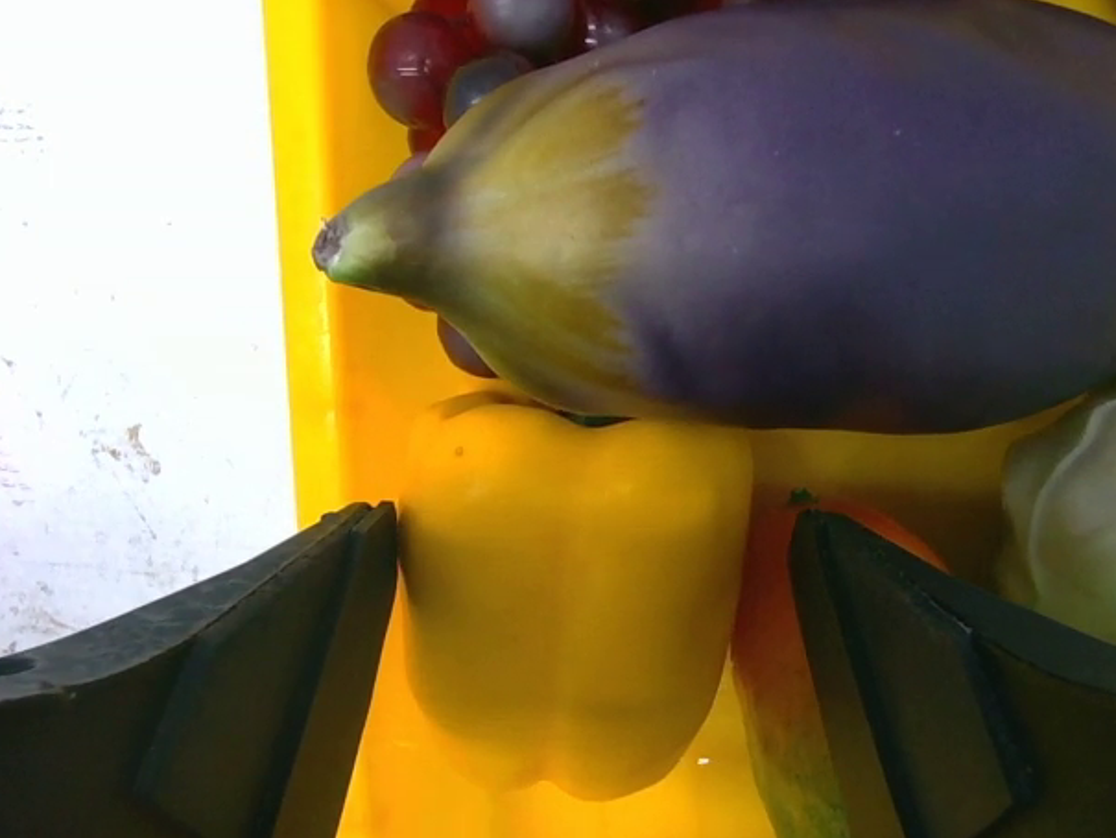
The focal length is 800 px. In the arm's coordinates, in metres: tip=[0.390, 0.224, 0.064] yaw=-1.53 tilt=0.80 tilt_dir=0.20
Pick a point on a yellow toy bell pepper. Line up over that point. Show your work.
Yellow toy bell pepper: at (572, 525)
Going straight down, the gripper lands at: (592, 521)
Gap right in the picture ≈ -0.001 m
Gap up in the picture ≈ 0.002 m
Picture right, in the arm's axes = (cos(yaw), sin(yaw)) = (cos(-1.53), sin(-1.53)) = (0.041, -0.999)
Picture up, in the arm's axes = (-sin(yaw), cos(yaw)) = (0.999, 0.041)
Move = gap right × picture right + gap up × picture up = -0.001 × (0.041, -0.999) + 0.002 × (0.999, 0.041) = (0.002, 0.001) m
Goal = tip + move = (0.390, 0.224) + (0.002, 0.001) = (0.392, 0.225) m
Length of the move = √(0.002² + 0.001²) = 0.002 m
Lined up before moving (within 0.02 m)? 0.002 < 0.02, so yes
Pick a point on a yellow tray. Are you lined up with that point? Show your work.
Yellow tray: at (371, 373)
Going straight down, the gripper lands at: (592, 521)
Gap right in the picture ≈ -0.043 m
Gap up in the picture ≈ 0.027 m
Picture right, in the arm's axes = (cos(yaw), sin(yaw)) = (cos(-1.53), sin(-1.53)) = (0.041, -0.999)
Picture up, in the arm's axes = (-sin(yaw), cos(yaw)) = (0.999, 0.041)
Move = gap right × picture right + gap up × picture up = -0.043 × (0.041, -0.999) + 0.027 × (0.999, 0.041) = (0.025, 0.044) m
Goal = tip + move = (0.390, 0.224) + (0.025, 0.044) = (0.415, 0.268) m
Length of the move = √(0.025² + 0.044²) = 0.051 m
Lined up (within 0.02 m)? 0.051 ≥ 0.02, so no
